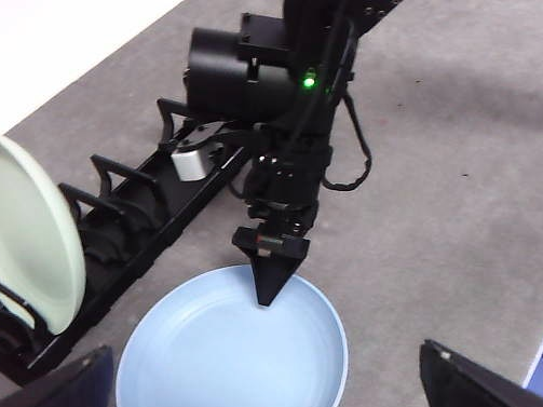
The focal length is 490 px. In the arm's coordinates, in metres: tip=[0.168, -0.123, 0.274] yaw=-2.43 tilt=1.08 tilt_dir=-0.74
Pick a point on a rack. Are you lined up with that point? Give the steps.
Rack: pixel (119, 231)
Spot straight below the gripper: below the image
Gap right in the image ≈ -0.215 m
Gap up in the image ≈ 0.310 m
Image right, in the arm's axes = (cos(yaw), sin(yaw)) = (cos(-2.43), sin(-2.43)) = (-0.757, -0.653)
Image up, in the arm's axes = (-sin(yaw), cos(yaw)) = (0.653, -0.757)
Move = gap right · image right + gap up · image up = -0.215 · (-0.757, -0.653) + 0.310 · (0.653, -0.757) = (0.365, -0.094) m
New position = tip + move = (0.168, -0.123) + (0.365, -0.094) = (0.533, -0.217) m
Distance to move = √(0.365² + (-0.094)²) = 0.377 m
Lined up (within 0.02 m)? 0.377 ≥ 0.02, so no
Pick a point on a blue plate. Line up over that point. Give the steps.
Blue plate: pixel (232, 378)
Spot straight below the gripper: below the image
Gap right in the image ≈ -0.089 m
Gap up in the image ≈ 0.135 m
Image right, in the arm's axes = (cos(yaw), sin(yaw)) = (cos(-2.43), sin(-2.43)) = (-0.757, -0.653)
Image up, in the arm's axes = (-sin(yaw), cos(yaw)) = (0.653, -0.757)
Move = gap right · image right + gap up · image up = -0.089 · (-0.757, -0.653) + 0.135 · (0.653, -0.757) = (0.156, -0.044) m
New position = tip + move = (0.168, -0.123) + (0.156, -0.044) = (0.324, -0.167) m
Distance to move = √(0.156² + (-0.044)²) = 0.162 m
Lined up before moving (within 0.02 m)? 0.162 ≥ 0.02, so no
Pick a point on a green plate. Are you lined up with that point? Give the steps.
Green plate: pixel (16, 238)
Spot straight below the gripper: below the image
Gap right in the image ≈ -0.292 m
Gap up in the image ≈ 0.271 m
Image right, in the arm's axes = (cos(yaw), sin(yaw)) = (cos(-2.43), sin(-2.43)) = (-0.757, -0.653)
Image up, in the arm's axes = (-sin(yaw), cos(yaw)) = (0.653, -0.757)
Move = gap right · image right + gap up · image up = -0.292 · (-0.757, -0.653) + 0.271 · (0.653, -0.757) = (0.398, -0.014) m
New position = tip + move = (0.168, -0.123) + (0.398, -0.014) = (0.566, -0.137) m
Distance to move = √(0.398² + (-0.014)²) = 0.398 m
Lined up (within 0.02 m)? 0.398 ≥ 0.02, so no
